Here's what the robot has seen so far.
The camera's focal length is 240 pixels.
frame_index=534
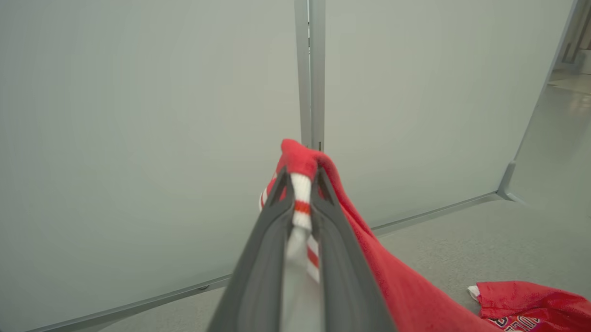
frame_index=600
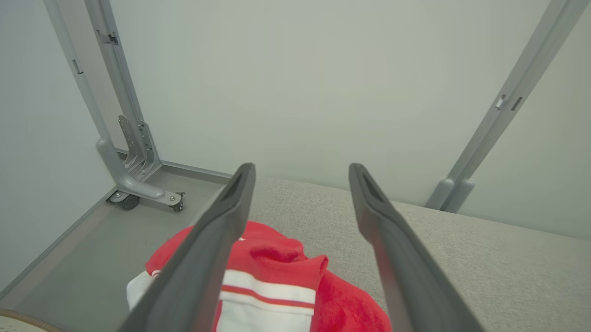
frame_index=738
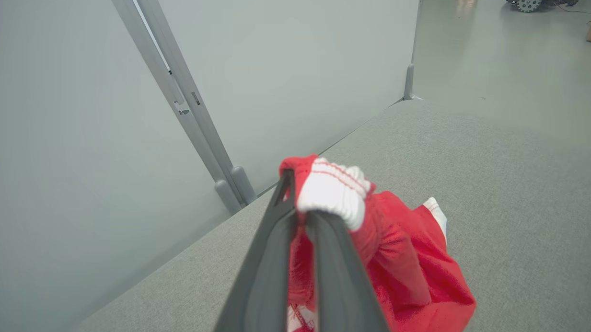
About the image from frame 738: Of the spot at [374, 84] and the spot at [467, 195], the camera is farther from the spot at [374, 84].
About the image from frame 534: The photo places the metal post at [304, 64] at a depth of 55 cm.
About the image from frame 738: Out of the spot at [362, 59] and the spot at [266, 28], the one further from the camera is the spot at [362, 59].
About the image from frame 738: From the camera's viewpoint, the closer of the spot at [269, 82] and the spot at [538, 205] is the spot at [538, 205].
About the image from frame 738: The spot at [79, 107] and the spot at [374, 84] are 95 cm apart.
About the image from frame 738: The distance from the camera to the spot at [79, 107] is 42 cm.
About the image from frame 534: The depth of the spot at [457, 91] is 75 cm.
